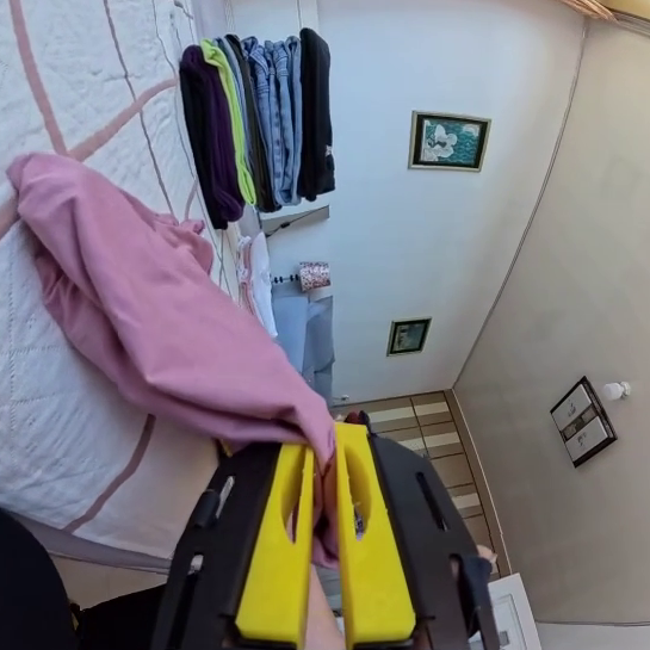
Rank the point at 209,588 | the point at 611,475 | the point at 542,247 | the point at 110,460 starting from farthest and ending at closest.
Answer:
1. the point at 542,247
2. the point at 611,475
3. the point at 110,460
4. the point at 209,588

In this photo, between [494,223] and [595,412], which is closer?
[595,412]

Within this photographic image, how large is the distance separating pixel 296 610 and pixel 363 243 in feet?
9.09

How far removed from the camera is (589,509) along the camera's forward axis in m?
1.88

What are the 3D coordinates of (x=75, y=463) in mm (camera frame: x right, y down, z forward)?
(-164, 78, 168)

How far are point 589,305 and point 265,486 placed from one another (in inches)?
112.29

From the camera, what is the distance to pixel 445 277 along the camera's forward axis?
3.05 m

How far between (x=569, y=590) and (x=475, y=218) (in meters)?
3.29

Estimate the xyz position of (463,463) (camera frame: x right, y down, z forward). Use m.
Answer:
(1.745, 1.607, 3.690)

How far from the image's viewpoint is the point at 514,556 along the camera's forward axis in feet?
8.72

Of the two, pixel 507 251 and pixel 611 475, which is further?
pixel 507 251

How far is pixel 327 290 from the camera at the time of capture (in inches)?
116.68

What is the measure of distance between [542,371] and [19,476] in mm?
3285

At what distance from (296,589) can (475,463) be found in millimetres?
4294

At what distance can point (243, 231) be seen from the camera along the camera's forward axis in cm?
121.7

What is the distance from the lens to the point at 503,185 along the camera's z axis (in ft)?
8.01

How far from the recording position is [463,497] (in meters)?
3.36

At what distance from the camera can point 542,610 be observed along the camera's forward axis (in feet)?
6.66

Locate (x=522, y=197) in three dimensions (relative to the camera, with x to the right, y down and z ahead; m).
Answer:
(1.608, -1.166, 2.526)

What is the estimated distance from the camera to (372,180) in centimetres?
234.2

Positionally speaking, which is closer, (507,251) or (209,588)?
(209,588)

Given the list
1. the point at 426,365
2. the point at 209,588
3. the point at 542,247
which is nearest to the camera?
the point at 209,588

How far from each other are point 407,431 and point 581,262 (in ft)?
9.10
